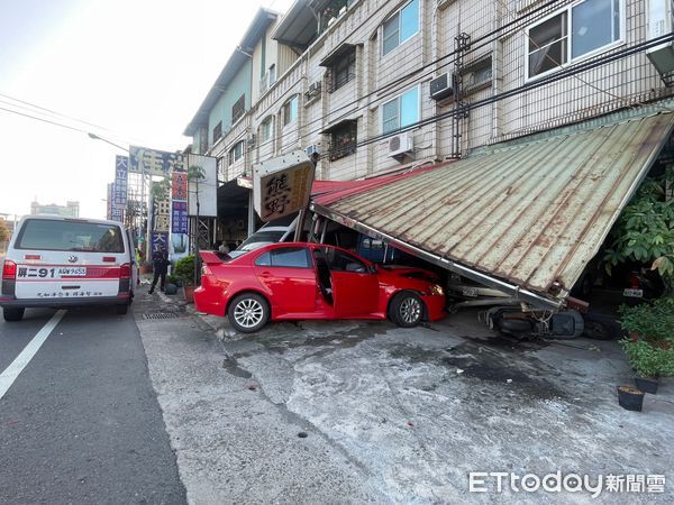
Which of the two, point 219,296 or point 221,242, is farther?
point 221,242

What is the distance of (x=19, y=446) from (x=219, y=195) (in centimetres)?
1314

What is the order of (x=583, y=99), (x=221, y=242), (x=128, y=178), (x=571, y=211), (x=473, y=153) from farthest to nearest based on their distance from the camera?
(x=128, y=178)
(x=221, y=242)
(x=473, y=153)
(x=583, y=99)
(x=571, y=211)

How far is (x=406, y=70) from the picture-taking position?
11539 millimetres

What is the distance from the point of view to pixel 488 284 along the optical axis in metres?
3.80

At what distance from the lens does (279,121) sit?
18953mm

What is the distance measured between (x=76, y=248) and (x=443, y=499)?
279 inches

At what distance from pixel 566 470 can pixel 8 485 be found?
12.1 ft

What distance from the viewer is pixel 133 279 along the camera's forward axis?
764 centimetres

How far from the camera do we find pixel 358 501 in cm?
228

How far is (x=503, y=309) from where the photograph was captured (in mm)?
6293

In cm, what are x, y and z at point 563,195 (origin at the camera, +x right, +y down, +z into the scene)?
(281, -70, 460)

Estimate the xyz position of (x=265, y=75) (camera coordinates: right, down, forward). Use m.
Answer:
(-4.06, -10.06, 21.05)

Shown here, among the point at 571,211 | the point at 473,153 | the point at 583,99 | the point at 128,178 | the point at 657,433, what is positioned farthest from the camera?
the point at 128,178

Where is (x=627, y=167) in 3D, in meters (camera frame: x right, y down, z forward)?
(3.61, -1.05, 4.60)

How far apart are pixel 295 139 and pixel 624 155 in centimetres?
1402

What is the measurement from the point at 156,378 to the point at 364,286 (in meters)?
3.59

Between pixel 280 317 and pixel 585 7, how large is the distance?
8.55 metres

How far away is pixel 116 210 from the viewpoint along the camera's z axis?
90.7 ft

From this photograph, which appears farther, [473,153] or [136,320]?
[473,153]

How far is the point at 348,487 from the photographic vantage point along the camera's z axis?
7.86 ft

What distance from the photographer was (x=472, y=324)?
23.1ft
